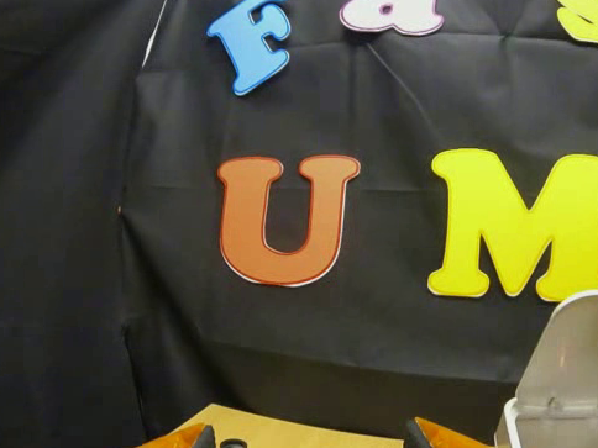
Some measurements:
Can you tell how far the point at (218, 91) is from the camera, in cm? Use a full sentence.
The estimated depth of the point at (218, 91) from the camera is 81.3 cm.

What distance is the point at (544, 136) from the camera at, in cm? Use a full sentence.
Looking through the camera, the point at (544, 136) is about 60.3 cm away.

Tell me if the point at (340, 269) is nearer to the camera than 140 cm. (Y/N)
Y

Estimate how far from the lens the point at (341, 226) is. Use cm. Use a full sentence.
From the viewpoint of this photo, the point at (341, 226) is 72.1 cm away.

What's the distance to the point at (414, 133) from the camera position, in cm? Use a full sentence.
From the viewpoint of this photo, the point at (414, 133) is 68.2 cm away.

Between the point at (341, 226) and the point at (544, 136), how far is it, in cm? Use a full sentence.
Going straight from the point at (544, 136) to the point at (341, 226) covers 42.7 cm.

